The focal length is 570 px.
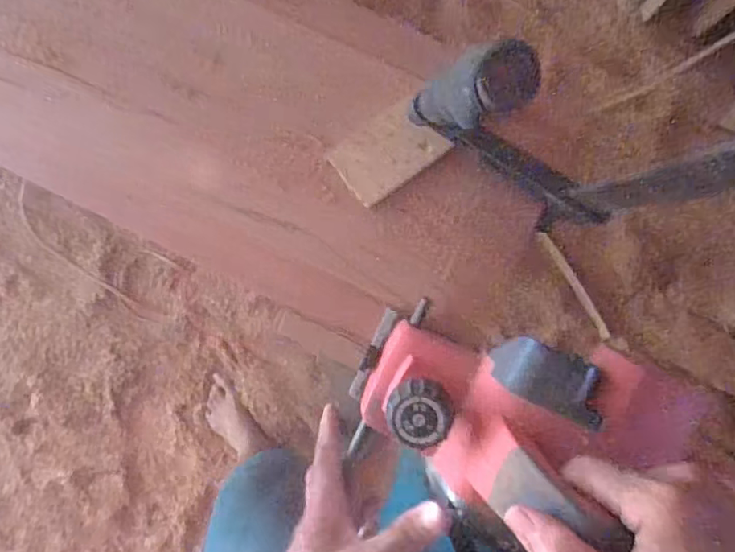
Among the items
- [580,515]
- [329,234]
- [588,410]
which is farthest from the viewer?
[329,234]

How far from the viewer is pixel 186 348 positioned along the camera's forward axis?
120.4 cm

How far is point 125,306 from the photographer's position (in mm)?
1205

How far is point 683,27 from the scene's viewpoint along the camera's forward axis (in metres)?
1.044

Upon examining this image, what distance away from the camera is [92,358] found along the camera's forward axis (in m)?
1.204

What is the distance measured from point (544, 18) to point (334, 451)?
3.499ft

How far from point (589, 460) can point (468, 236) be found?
18.6 centimetres

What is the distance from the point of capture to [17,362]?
1.194 metres

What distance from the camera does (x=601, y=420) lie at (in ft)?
1.134

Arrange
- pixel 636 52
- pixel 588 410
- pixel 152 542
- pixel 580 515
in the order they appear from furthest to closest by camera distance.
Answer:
1. pixel 152 542
2. pixel 636 52
3. pixel 588 410
4. pixel 580 515

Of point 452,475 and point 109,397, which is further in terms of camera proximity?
point 109,397

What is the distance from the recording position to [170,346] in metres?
1.206

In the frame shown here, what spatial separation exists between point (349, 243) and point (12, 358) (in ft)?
3.541

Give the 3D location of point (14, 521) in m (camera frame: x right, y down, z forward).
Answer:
(-0.733, 0.509, 1.176)

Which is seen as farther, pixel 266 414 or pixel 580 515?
pixel 266 414

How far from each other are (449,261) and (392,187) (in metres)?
0.071

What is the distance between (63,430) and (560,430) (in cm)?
114.4

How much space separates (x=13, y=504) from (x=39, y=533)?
8.3cm

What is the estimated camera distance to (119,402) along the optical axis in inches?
47.35

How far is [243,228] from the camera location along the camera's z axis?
43.8 centimetres

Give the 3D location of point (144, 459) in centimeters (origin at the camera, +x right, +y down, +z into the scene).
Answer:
(-47.3, 38.9, 119.9)

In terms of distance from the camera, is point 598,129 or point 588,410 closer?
point 588,410

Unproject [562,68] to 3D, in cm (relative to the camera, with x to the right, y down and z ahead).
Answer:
(40.9, -43.4, 118.5)
